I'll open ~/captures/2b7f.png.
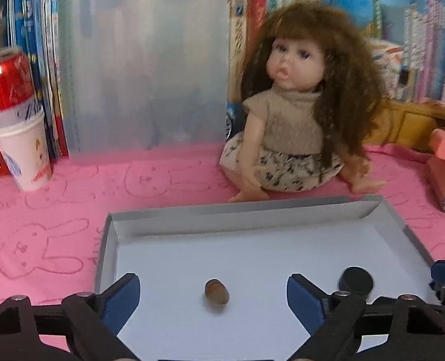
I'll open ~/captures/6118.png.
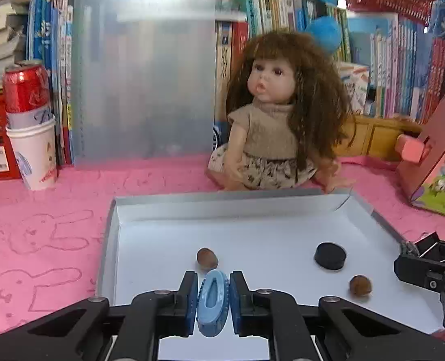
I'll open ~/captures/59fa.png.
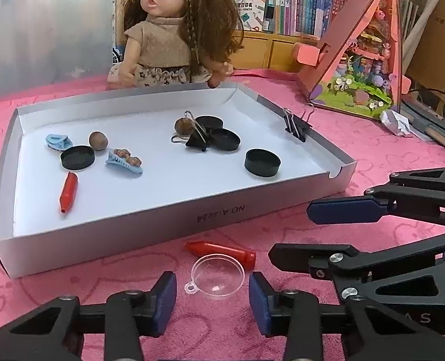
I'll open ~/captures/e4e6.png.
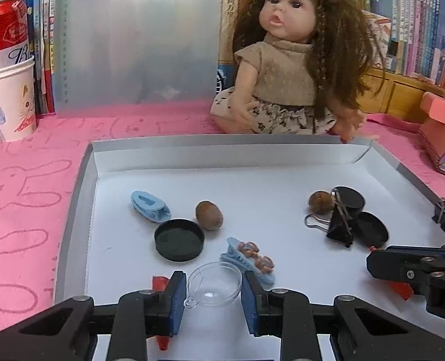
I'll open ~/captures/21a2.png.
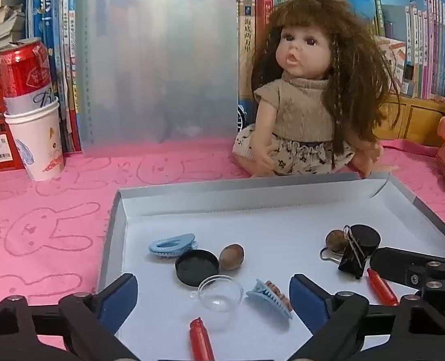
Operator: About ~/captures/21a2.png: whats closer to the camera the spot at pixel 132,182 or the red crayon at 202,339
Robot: the red crayon at 202,339
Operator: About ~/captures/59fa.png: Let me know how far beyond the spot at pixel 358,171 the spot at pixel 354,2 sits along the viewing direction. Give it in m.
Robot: ~0.100 m
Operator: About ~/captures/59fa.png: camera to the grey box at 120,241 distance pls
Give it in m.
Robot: ~0.178 m
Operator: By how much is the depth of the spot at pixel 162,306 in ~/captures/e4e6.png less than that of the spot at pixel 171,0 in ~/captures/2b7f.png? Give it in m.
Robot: 0.243 m
